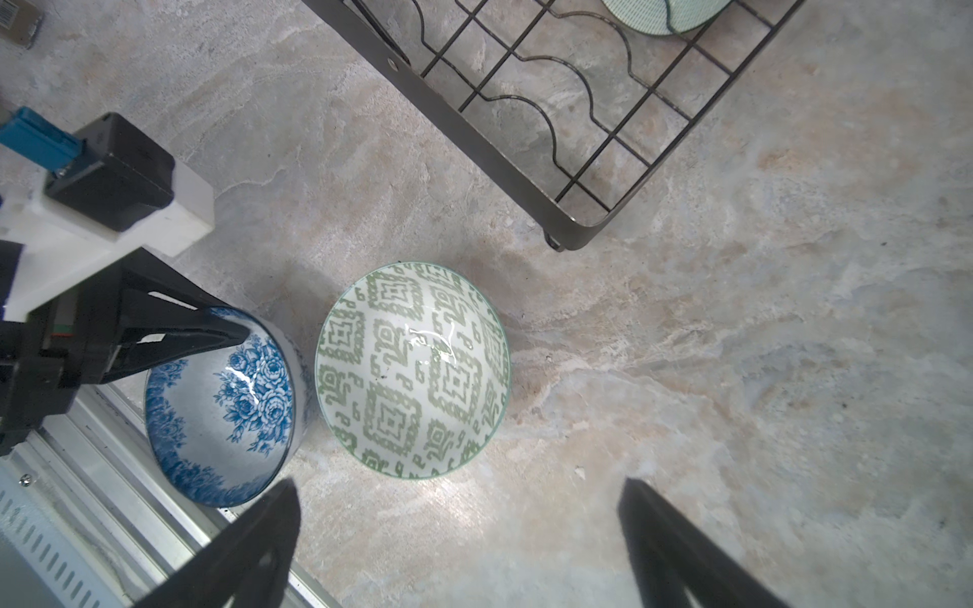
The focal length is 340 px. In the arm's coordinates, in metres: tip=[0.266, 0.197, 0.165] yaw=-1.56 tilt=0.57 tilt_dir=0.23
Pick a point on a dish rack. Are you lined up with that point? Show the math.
Dish rack: pixel (569, 100)
Spot straight below the gripper: (483, 412)
Gap right in the image ≈ 0.061 m
Gap up in the image ≈ 0.203 m
Image right, in the arm's axes = (cos(yaw), sin(yaw)) = (cos(-1.56), sin(-1.56)) = (0.011, -1.000)
Image up, in the arm's axes = (-sin(yaw), cos(yaw)) = (1.000, 0.011)
Move = gap right × image right + gap up × image up = 0.061 × (0.011, -1.000) + 0.203 × (1.000, 0.011) = (0.204, -0.059) m
Goal = tip + move = (0.266, 0.197) + (0.204, -0.059) = (0.470, 0.138) m
Length of the move = √(0.204² + (-0.059)²) = 0.212 m
Lined up (within 0.02 m)? 0.212 ≥ 0.02, so no
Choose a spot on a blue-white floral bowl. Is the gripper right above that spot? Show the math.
Blue-white floral bowl: pixel (228, 410)
Spot straight below the gripper: (483, 412)
Gap right in the image ≈ -0.193 m
Gap up in the image ≈ -0.009 m
Image right, in the arm's axes = (cos(yaw), sin(yaw)) = (cos(-1.56), sin(-1.56)) = (0.011, -1.000)
Image up, in the arm's axes = (-sin(yaw), cos(yaw)) = (1.000, 0.011)
Move = gap right × image right + gap up × image up = -0.193 × (0.011, -1.000) + (-0.009) × (1.000, 0.011) = (-0.011, 0.193) m
Goal = tip + move = (0.266, 0.197) + (-0.011, 0.193) = (0.255, 0.390) m
Length of the move = √((-0.011)² + 0.193²) = 0.193 m
Lined up (within 0.02 m)? 0.193 ≥ 0.02, so no
